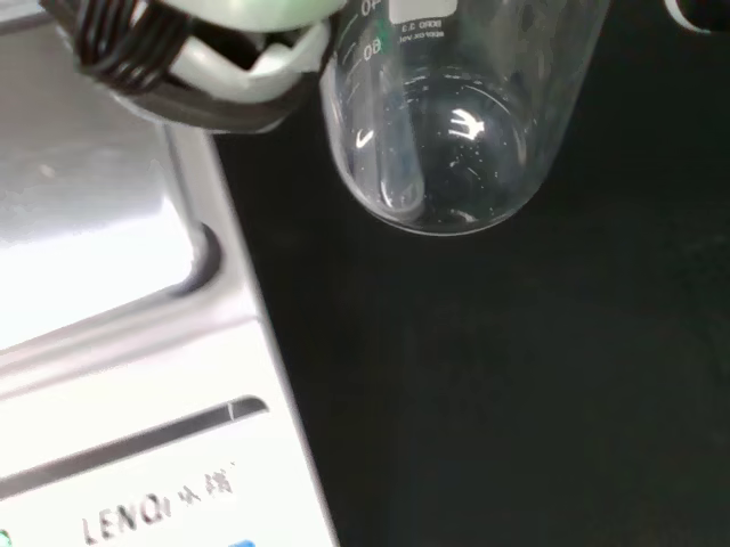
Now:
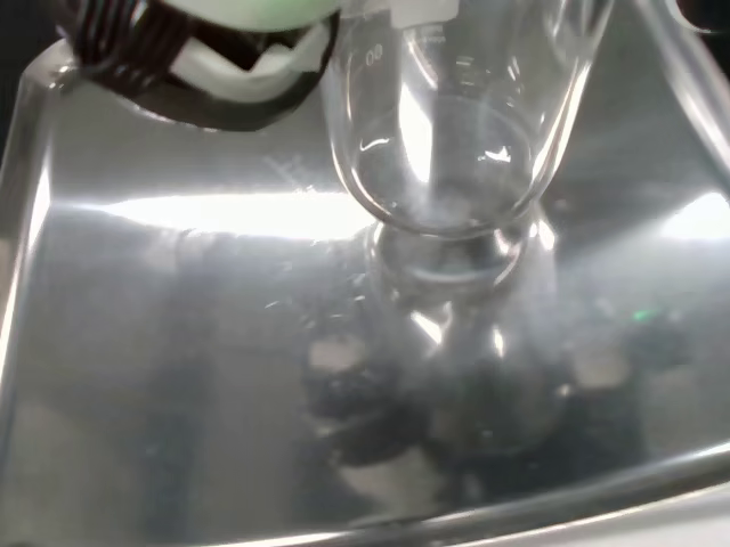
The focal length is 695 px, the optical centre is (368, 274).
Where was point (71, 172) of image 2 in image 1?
out of view
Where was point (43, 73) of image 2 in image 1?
out of view
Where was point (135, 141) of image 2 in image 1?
out of view
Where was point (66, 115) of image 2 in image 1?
out of view
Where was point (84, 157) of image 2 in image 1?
out of view
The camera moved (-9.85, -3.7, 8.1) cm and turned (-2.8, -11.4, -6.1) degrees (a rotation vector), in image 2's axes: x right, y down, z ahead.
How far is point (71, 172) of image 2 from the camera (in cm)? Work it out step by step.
Same point in image 1: out of view, so can't triangulate
Depth by eye ≈ 19.4 cm
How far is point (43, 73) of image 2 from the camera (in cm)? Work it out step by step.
Same point in image 1: out of view, so can't triangulate
Depth by eye ≈ 21.3 cm
